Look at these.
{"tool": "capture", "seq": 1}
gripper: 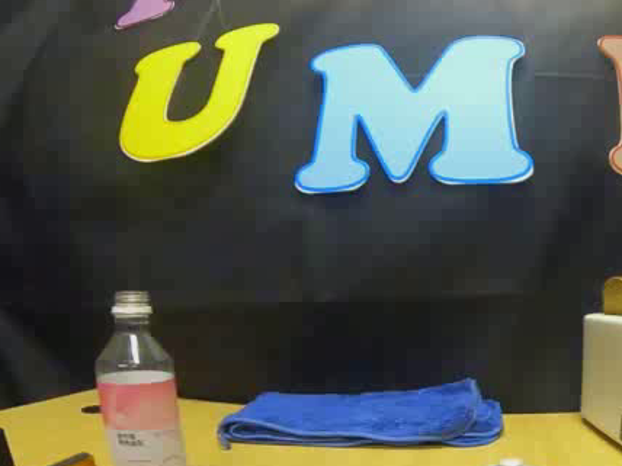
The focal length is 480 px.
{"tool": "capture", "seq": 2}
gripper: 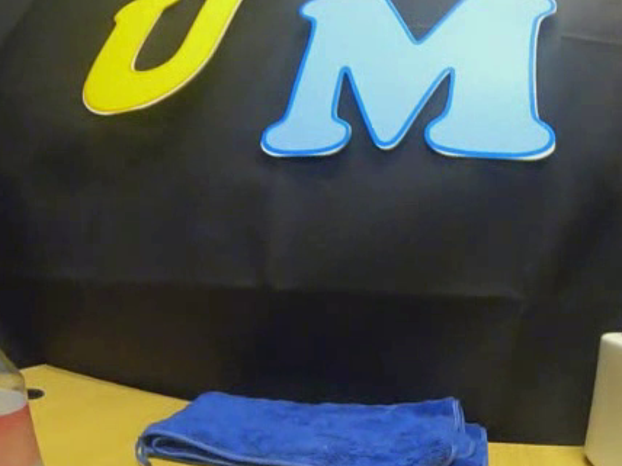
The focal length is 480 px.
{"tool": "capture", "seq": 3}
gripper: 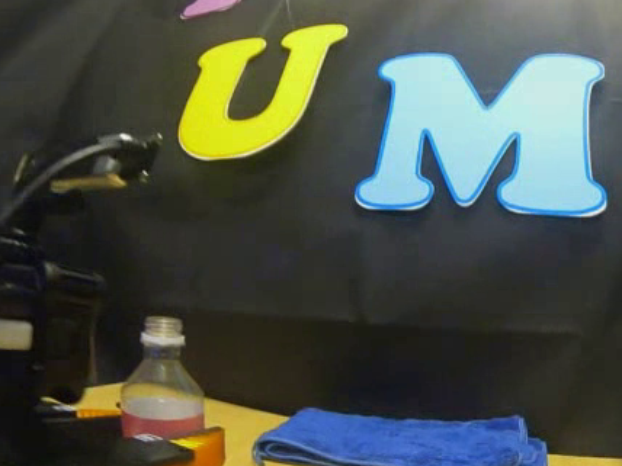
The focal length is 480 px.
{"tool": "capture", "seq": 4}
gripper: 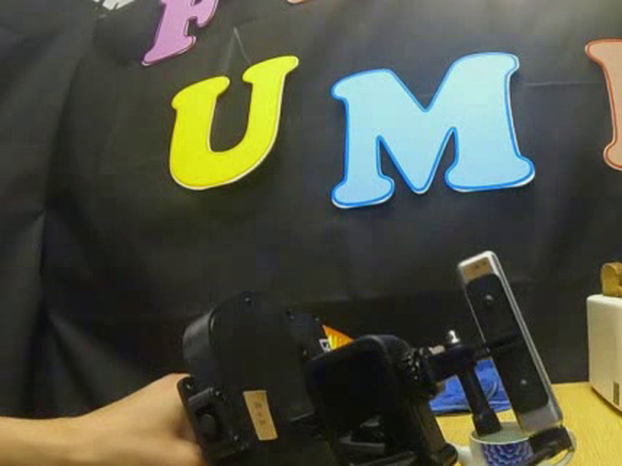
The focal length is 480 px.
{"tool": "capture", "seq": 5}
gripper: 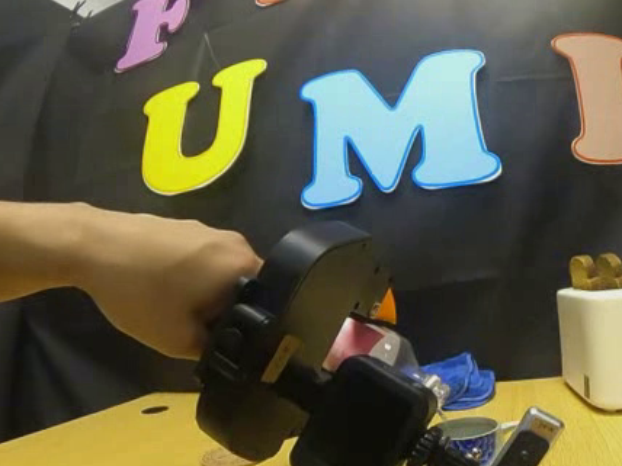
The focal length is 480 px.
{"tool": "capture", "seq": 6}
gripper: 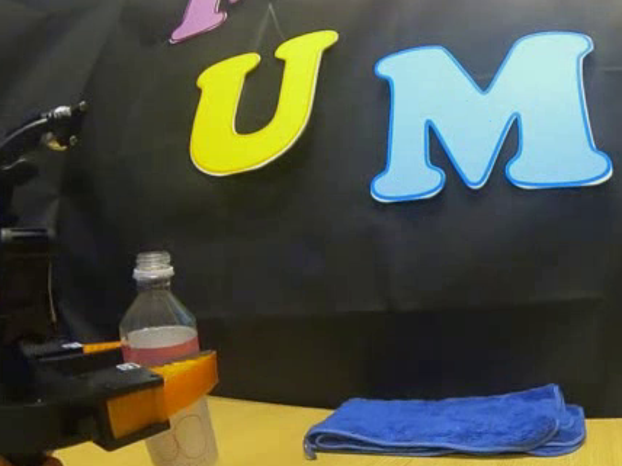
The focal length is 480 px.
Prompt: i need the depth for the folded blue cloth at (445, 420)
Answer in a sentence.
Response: The camera sees the folded blue cloth at (445, 420) at a depth of 0.524 m.

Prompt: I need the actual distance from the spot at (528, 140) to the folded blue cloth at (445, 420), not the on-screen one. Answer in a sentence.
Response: Measured in 3D, the distance from the spot at (528, 140) to the folded blue cloth at (445, 420) is 0.462 m.

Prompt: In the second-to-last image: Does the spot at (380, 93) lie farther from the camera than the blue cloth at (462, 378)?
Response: Yes

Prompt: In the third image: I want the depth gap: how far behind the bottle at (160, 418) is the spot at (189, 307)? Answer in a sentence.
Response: How much farther the spot at (189, 307) is than the bottle at (160, 418) from the camera: 0.503 m.

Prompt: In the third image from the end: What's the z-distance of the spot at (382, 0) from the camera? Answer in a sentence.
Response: The range from the camera to the spot at (382, 0) is 0.931 m.

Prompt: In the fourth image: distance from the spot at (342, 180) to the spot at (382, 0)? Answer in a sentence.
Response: As the crow flies, the spot at (342, 180) to the spot at (382, 0) is 0.503 m.

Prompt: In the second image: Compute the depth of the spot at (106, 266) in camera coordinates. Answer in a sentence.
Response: Along the camera's viewing axis, the spot at (106, 266) is 0.647 m out.

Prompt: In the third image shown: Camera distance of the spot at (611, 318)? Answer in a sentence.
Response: From the lens, the spot at (611, 318) is about 0.502 m away.

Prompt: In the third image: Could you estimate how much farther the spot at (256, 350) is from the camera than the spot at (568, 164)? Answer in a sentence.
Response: The range offset of the spot at (256, 350) beyond the spot at (568, 164) is 0.148 m.

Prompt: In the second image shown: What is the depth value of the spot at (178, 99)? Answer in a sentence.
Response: Along the camera's viewing axis, the spot at (178, 99) is 0.641 m out.

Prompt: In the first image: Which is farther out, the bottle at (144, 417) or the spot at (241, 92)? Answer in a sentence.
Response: Of the bottle at (144, 417) and the spot at (241, 92), the one with the larger depth is the spot at (241, 92).

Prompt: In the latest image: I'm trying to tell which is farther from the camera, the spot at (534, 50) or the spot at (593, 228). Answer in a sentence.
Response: Measured from the camera, the farther of the spot at (534, 50) and the spot at (593, 228) is the spot at (534, 50).

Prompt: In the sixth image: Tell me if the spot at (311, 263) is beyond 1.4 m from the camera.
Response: No

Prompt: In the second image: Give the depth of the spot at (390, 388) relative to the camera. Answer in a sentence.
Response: In camera coordinates, the spot at (390, 388) has a depth of 0.516 m.

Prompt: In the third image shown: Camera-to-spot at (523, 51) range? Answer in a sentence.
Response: The spot at (523, 51) has a depth from the camera of 0.652 m.

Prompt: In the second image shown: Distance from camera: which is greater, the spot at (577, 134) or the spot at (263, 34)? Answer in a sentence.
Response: Ranking the spot at (577, 134) and the spot at (263, 34) by depth, the farther comes out as the spot at (263, 34).

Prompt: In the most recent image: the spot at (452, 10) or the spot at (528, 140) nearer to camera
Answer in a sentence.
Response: When the spot at (452, 10) and the spot at (528, 140) are compared by distance to the camera, the closer is the spot at (528, 140).

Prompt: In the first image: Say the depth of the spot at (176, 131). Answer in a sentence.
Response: The spot at (176, 131) appears at a camera distance of 0.790 m.

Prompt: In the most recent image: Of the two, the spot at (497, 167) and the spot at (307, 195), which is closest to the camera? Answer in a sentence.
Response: When the spot at (497, 167) and the spot at (307, 195) are compared by distance to the camera, the closer is the spot at (497, 167).

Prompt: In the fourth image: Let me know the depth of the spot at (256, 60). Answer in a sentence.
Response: The spot at (256, 60) sits 0.990 m from the camera.

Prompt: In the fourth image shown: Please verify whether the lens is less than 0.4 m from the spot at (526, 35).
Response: No

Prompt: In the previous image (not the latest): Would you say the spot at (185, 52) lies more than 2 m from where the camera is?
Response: No

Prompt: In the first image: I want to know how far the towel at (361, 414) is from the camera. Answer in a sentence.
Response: The distance between the lens and the towel at (361, 414) is 0.529 m.

